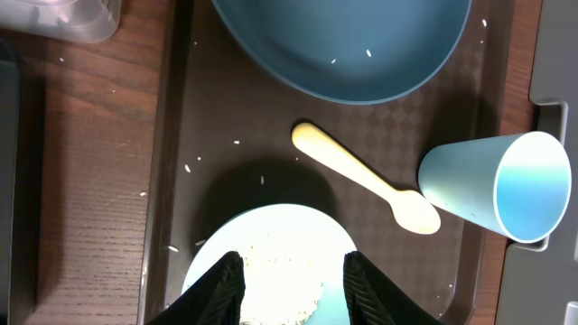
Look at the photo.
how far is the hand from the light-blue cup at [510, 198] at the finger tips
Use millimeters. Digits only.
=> 227
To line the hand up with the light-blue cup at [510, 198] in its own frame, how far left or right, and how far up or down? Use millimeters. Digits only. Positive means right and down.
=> [178, 57]
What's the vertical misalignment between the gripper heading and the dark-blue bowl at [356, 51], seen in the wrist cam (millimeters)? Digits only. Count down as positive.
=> -49
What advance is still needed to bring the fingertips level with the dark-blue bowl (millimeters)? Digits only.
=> 186
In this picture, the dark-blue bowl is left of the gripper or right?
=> right
